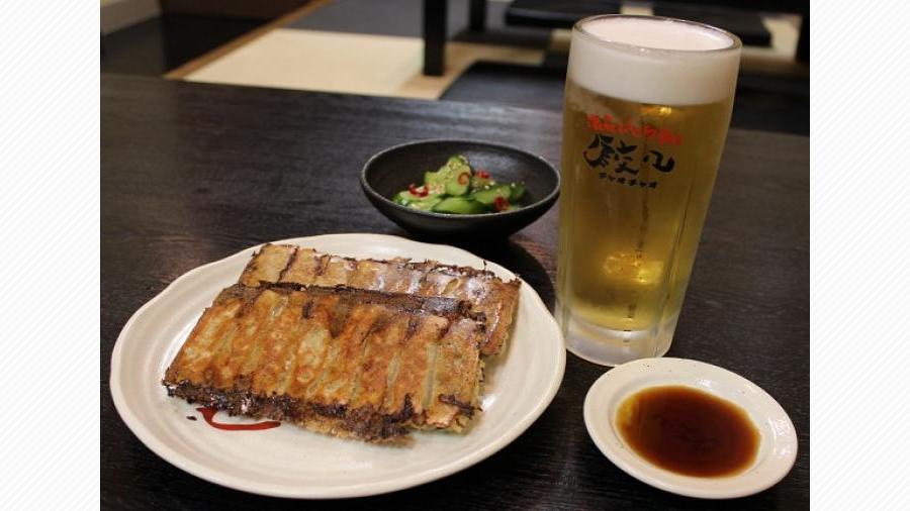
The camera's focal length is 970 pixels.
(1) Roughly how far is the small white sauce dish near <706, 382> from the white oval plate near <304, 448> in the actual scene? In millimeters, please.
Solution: The distance separating the small white sauce dish near <706, 382> and the white oval plate near <304, 448> is roughly 192 mm.
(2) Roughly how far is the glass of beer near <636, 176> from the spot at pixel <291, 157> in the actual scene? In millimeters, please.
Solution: The distance separating the glass of beer near <636, 176> and the spot at pixel <291, 157> is roughly 354 mm.
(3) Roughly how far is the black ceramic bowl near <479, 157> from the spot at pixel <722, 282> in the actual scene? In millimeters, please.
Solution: The distance separating the black ceramic bowl near <479, 157> and the spot at pixel <722, 282> is roughly 183 mm.
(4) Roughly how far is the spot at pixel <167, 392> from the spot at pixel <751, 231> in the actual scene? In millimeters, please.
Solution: The distance separating the spot at pixel <167, 392> and the spot at pixel <751, 231> is roughly 393 mm.
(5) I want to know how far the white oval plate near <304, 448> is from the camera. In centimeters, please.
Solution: From the viewpoint of this photo, the white oval plate near <304, 448> is 43.1 cm away.
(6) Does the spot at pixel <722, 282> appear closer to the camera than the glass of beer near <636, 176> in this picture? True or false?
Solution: false
